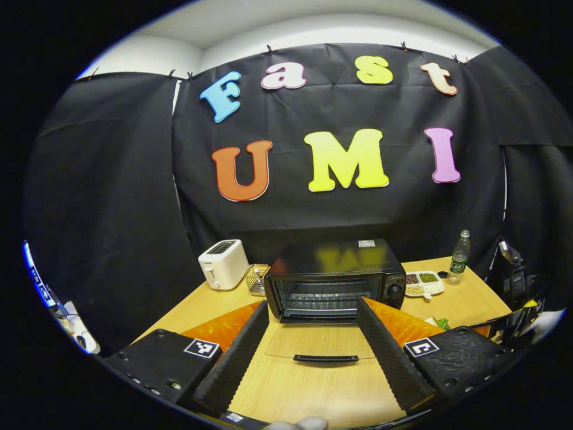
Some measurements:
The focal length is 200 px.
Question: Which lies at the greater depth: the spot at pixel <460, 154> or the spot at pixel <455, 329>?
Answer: the spot at pixel <460, 154>

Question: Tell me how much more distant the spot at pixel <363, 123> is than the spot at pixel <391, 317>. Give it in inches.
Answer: approximately 22.8 inches

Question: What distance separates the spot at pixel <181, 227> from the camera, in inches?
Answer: approximately 36.3 inches

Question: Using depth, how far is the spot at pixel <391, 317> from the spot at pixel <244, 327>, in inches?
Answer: approximately 3.7 inches

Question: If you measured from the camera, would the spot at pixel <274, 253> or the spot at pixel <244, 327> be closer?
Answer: the spot at pixel <244, 327>

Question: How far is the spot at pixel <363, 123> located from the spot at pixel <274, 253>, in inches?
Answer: approximately 29.7 inches

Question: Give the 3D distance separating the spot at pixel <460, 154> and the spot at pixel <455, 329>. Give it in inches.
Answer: approximately 36.4 inches

